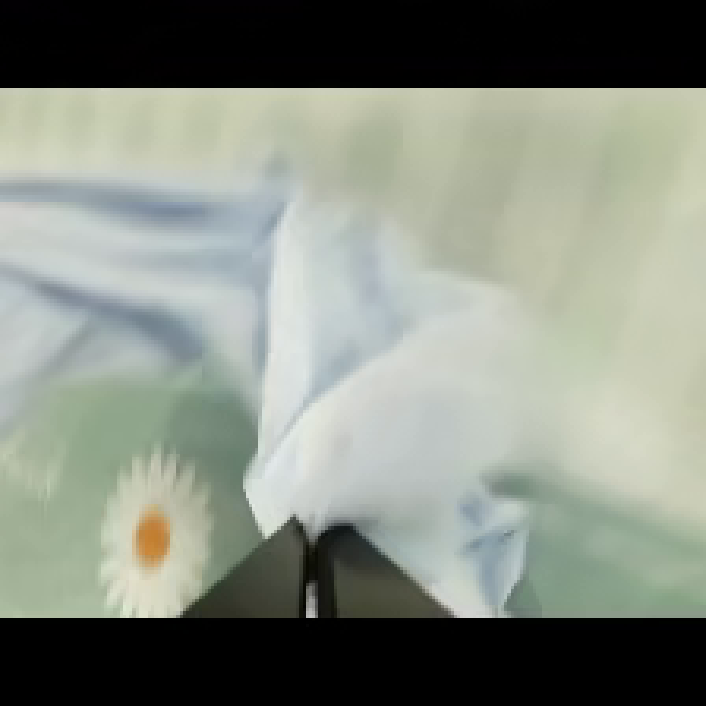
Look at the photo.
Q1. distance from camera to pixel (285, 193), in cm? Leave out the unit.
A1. 49.3

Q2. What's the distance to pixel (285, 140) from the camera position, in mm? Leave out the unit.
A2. 490

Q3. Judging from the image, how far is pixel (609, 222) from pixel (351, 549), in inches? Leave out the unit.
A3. 10.7

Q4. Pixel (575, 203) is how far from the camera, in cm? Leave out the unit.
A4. 37.3

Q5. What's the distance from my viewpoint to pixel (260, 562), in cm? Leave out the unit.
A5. 15.6

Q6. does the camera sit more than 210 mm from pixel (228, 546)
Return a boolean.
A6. true

